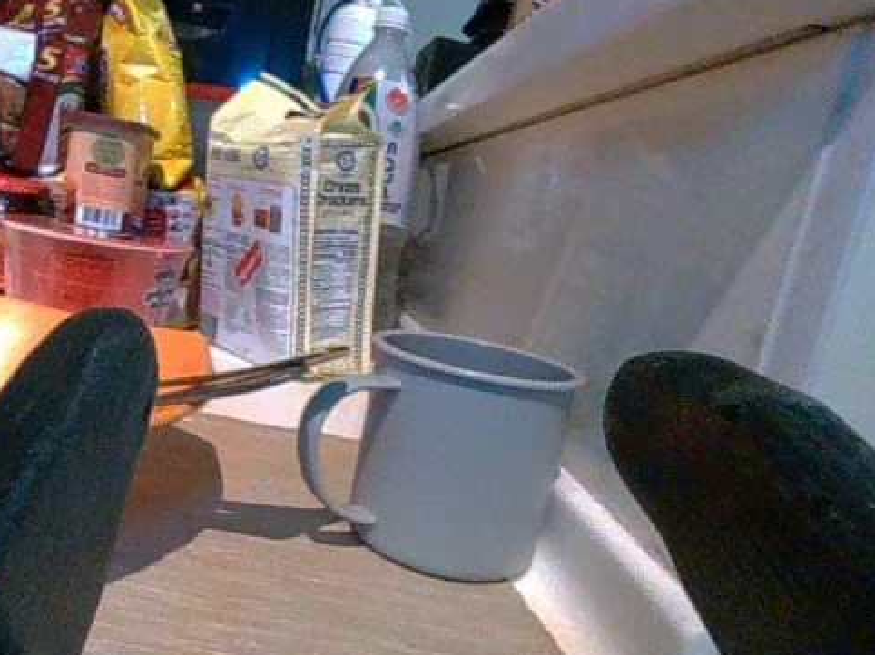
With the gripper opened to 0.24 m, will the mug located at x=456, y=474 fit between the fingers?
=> Yes
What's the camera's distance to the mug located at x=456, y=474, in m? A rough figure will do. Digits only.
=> 0.26
